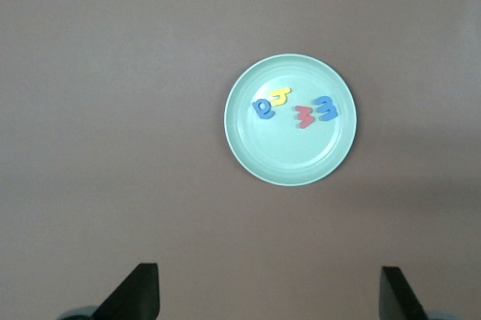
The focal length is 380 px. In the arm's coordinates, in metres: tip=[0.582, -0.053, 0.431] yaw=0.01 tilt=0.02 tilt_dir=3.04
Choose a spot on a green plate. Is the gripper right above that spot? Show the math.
Green plate: pixel (287, 148)
Spot straight below the gripper: (293, 159)
Gap right in the image ~ -0.009 m
Gap up in the image ~ 0.017 m
Image right, in the arm's axes = (cos(yaw), sin(yaw)) = (cos(0.01), sin(0.01)) = (1.000, 0.010)
Image up, in the arm's axes = (-sin(yaw), cos(yaw)) = (-0.010, 1.000)
Move = gap right * image right + gap up * image up = -0.009 * (1.000, 0.010) + 0.017 * (-0.010, 1.000) = (-0.009, 0.017) m
Goal = tip + move = (0.582, -0.053) + (-0.009, 0.017) = (0.573, -0.036) m
Distance to move = sqrt((-0.009)**2 + 0.017**2) = 0.019 m
Lined up (within 0.02 m)? 0.019 < 0.02, so yes
